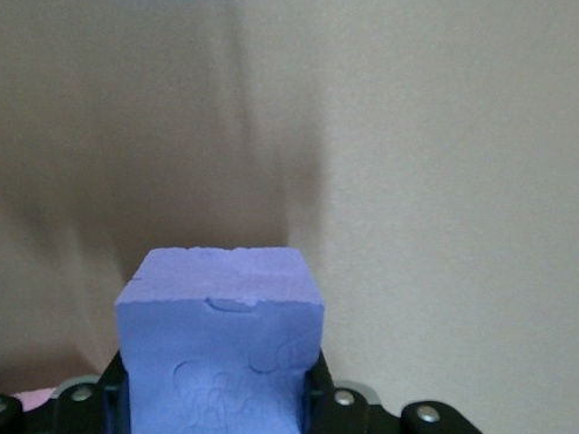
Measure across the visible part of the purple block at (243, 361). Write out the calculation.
Physical size ≈ 5.4 cm
Edge pixels: (124, 361), (314, 361)
Size in the image = 314 - 124 = 190 px
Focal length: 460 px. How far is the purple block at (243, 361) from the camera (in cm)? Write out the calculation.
Distance = focal length · physical size / size in the image = 460 · 5.4 / 190 = 13.1 cm
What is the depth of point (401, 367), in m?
0.21
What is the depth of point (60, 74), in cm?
17.2
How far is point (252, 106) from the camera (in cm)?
17.8
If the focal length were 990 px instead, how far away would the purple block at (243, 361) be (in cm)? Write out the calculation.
Distance = focal length · physical size / size in the image = 990 · 5.4 / 190 = 28.1 cm
